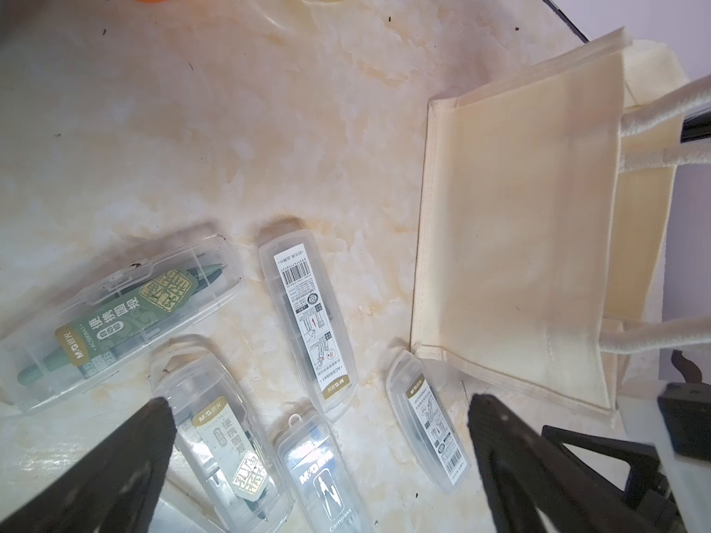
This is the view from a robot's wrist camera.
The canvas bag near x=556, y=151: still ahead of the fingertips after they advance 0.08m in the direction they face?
Yes
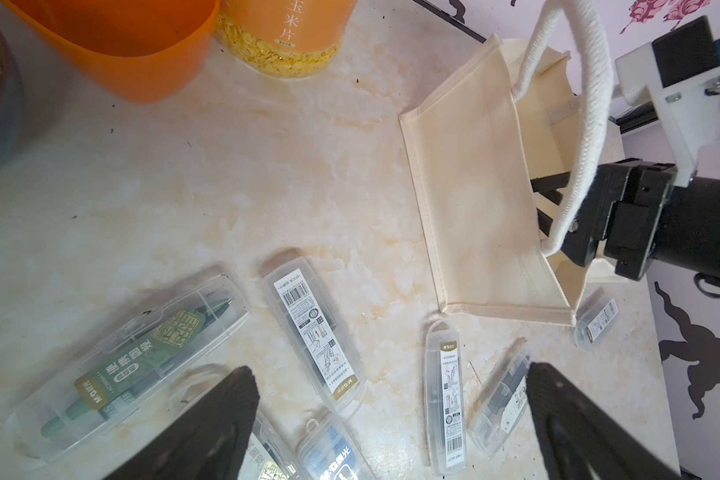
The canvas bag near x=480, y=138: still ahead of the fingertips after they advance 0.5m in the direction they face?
No
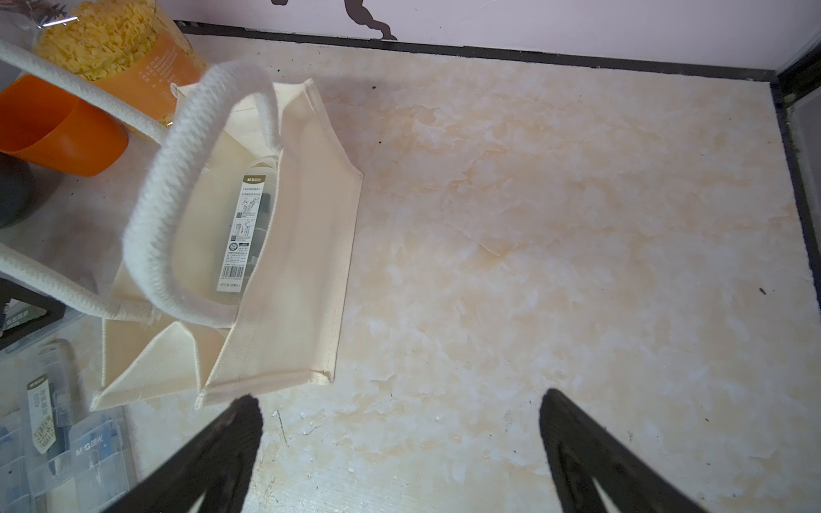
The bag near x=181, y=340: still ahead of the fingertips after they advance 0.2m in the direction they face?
No
